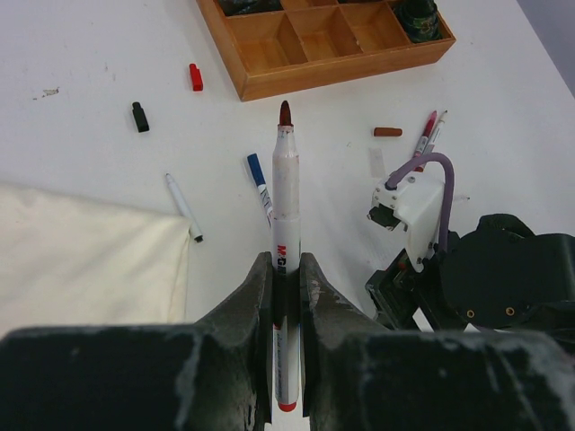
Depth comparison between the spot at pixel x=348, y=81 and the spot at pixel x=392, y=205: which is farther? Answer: The spot at pixel x=348, y=81.
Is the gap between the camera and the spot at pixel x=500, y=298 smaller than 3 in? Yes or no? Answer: No.
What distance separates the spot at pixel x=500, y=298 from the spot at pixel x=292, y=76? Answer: 13.6 in.
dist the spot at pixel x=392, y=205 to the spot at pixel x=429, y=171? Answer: 9.6 in.
